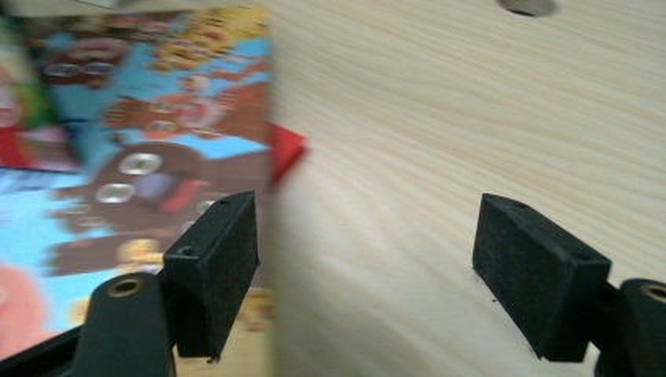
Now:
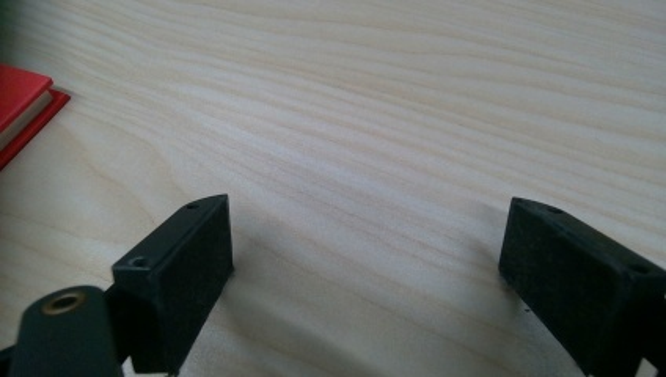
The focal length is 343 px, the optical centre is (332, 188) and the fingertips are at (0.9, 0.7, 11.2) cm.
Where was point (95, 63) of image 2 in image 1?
[324, 129]
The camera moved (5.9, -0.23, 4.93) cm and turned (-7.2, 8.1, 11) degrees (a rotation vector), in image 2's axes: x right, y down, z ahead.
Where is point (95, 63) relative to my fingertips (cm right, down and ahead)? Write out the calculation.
In image 1: (324, 129)
Lens distortion: small
Without the rotation = (324, 129) rotated by (7.2, -8.1, -11) degrees = (258, 90)
Shift in x = 258 − 95 = 163 px
Pixels from centre = 258 − 332 = -74 px
Depth = (focal length × move right − pixels from centre × move ahead) ÷ shift = (343 × 5.9 − (-74) × 4.93) ÷ 163 = (2023.7 − (-364.82)) ÷ 163 = 2388.52 ÷ 163 = 14.7 cm
Right of the camera = (x − centre x) × depth ÷ focal length = (95 − 332) × 14.7 ÷ 343 = -10.2 cm
Down from the camera = (y − centre y) × depth ÷ focal length = (63 − 188) × 14.7 ÷ 343 = -5.4 cm
Offset = (right, down, depth) − fingertips = (-10.2, -5.4, 14.7) − (0.9, 0.7, 11.2) = (-11.1, -6.1, 3.5) cm
Would the fingertips close on that exact spot? no
